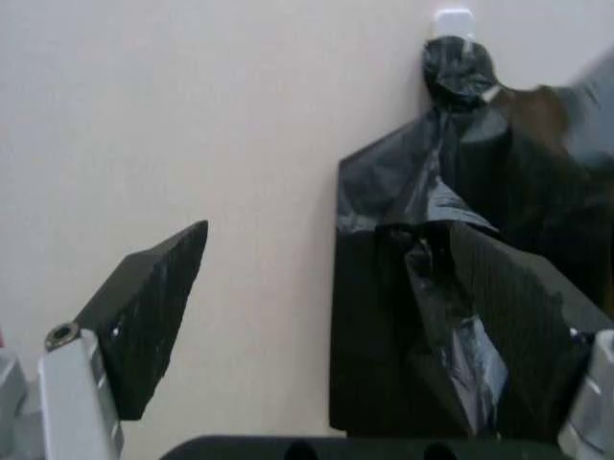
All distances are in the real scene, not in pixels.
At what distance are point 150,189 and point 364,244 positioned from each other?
0.887ft

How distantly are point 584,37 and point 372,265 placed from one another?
14.72 inches

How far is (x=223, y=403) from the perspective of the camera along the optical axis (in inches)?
18.51

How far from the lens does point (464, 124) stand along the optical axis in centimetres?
36.1

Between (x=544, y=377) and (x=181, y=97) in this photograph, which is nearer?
(x=544, y=377)

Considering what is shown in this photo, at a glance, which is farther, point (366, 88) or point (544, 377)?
point (366, 88)

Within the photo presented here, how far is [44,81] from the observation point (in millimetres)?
343

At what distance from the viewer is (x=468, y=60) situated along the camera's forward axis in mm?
368

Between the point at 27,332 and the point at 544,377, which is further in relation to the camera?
the point at 27,332

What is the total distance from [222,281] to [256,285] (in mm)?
47

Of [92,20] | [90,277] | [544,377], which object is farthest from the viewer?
[90,277]

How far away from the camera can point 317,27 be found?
0.371m

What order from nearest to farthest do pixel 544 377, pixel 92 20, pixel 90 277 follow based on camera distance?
1. pixel 544 377
2. pixel 92 20
3. pixel 90 277

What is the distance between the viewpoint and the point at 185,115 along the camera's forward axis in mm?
373

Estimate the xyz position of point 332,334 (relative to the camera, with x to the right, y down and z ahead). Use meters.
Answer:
(0.032, 0.099, 0.398)

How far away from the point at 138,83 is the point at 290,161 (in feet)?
0.622

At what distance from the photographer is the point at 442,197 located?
12.78 inches

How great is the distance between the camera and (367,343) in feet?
1.325

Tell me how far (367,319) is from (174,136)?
0.966 feet

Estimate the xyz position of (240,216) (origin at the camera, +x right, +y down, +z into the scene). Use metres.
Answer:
(-0.088, -0.015, 0.410)

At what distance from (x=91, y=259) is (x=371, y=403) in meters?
0.399

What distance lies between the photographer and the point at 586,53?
426 millimetres

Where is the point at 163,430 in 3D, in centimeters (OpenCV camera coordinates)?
(-21.7, 22.6, 46.5)
